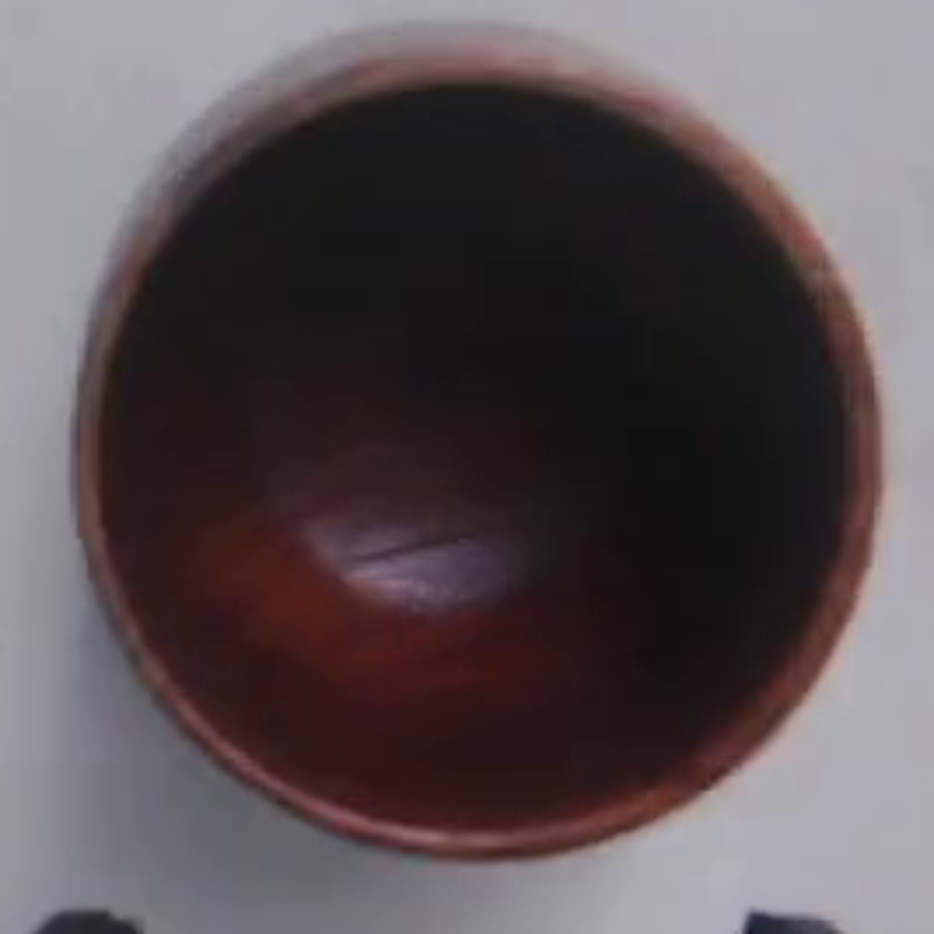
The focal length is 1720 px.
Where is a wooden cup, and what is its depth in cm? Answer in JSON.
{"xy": [477, 456], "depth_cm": 20.3}
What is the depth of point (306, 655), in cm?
18.9
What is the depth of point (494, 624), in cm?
20.0
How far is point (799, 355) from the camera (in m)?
0.146
